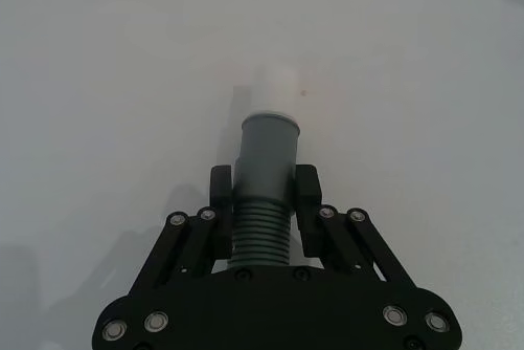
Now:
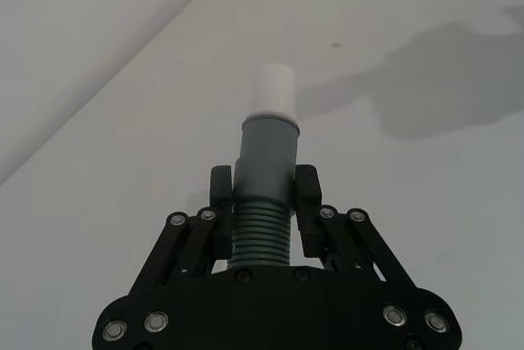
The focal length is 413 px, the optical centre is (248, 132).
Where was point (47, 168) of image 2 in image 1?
out of view
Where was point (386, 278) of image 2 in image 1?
on the gripper
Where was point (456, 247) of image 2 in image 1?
out of view
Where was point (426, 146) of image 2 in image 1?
out of view
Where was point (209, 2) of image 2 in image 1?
out of view
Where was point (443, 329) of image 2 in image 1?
on the gripper
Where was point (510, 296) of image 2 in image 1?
out of view
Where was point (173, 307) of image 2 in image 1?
on the gripper
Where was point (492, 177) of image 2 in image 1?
out of view
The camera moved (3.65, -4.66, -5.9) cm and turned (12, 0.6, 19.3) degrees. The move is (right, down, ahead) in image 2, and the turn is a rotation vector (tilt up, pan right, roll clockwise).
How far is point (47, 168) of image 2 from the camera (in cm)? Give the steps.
Same point in image 1: out of view, so can't triangulate
Depth by eye ≈ 35.0 cm
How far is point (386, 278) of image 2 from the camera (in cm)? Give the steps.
Same point in image 1: it moves with the camera, so can't triangulate
Depth by eye ≈ 11.8 cm
